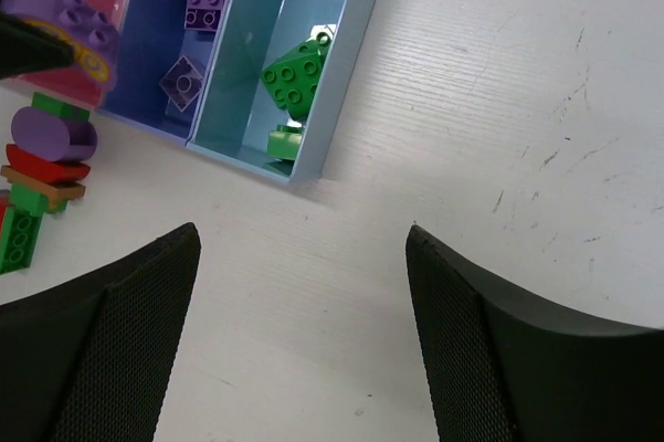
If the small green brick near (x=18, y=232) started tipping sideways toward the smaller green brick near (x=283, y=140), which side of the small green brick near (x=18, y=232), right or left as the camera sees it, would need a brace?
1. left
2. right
2. right
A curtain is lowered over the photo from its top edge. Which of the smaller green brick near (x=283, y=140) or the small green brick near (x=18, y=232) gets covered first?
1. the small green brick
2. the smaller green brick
2. the smaller green brick
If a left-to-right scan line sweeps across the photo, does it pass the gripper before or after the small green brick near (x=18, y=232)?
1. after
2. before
1. after
